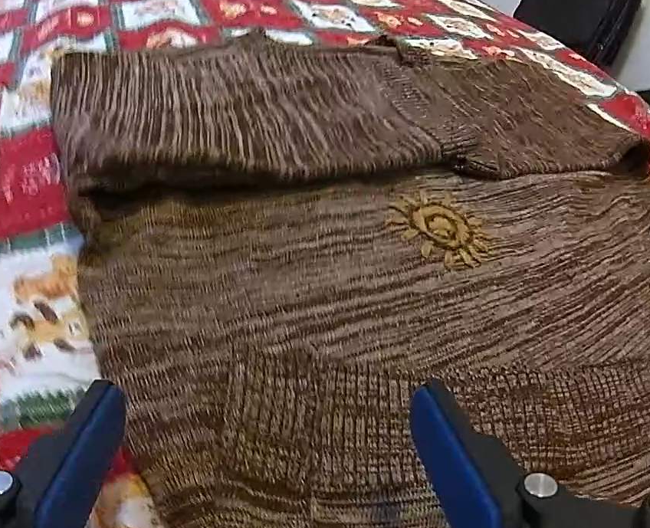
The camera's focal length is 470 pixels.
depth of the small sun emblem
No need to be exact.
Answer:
0.23 m
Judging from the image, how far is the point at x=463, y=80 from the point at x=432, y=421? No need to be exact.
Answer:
0.35 m
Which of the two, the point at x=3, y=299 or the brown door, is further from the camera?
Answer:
no brown door visible
